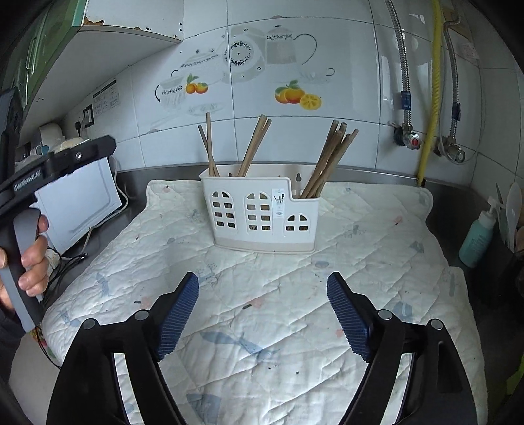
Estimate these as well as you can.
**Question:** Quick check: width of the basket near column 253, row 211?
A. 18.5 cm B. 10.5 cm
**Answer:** A

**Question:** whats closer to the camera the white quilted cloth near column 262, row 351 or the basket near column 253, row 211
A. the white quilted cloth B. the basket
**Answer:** A

